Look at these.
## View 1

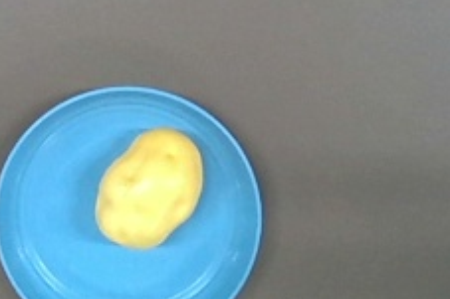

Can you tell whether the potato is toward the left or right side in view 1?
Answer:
left
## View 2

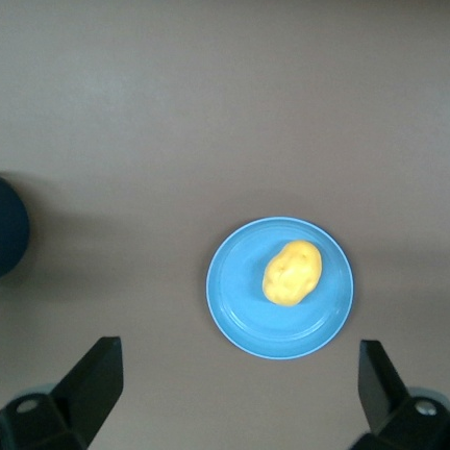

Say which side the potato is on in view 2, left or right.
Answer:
right
